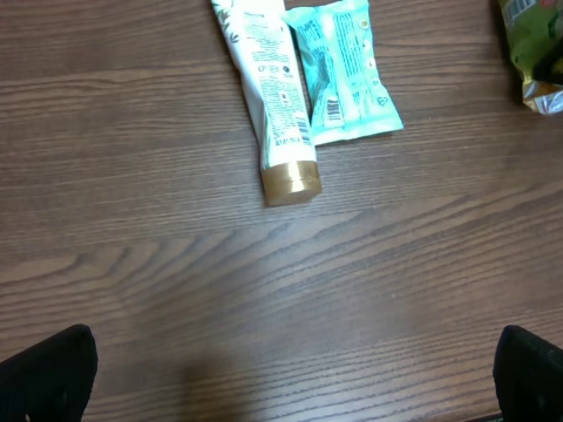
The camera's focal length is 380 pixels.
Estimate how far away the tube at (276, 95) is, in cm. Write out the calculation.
Actual size ≈ 4.8 cm
Edges: (247, 104), (301, 89)
Size in the image = √((301 - 247)² + (104 - 89)²) = 56 px
Distance = focal length · actual size / size in the image = 380 · 4.8 / 56 = 32.6 cm
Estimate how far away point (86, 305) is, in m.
0.324
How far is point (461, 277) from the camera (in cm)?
36.2
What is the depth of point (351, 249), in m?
0.353
